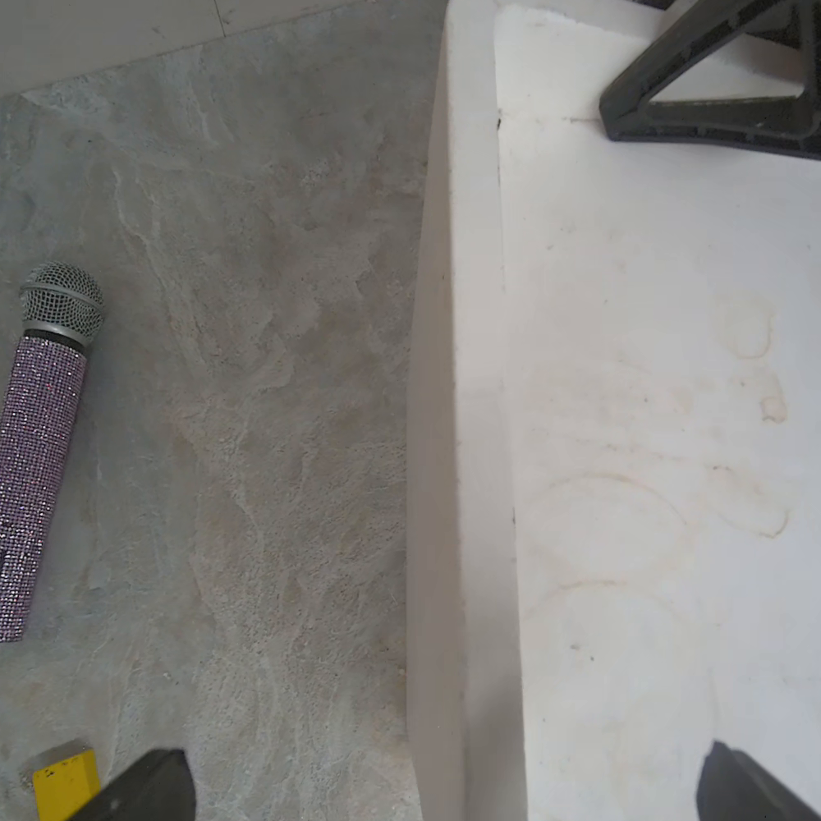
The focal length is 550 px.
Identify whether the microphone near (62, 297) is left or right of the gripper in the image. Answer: left
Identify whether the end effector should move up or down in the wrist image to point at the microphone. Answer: up
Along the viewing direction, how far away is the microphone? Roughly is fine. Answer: approx. 36 cm
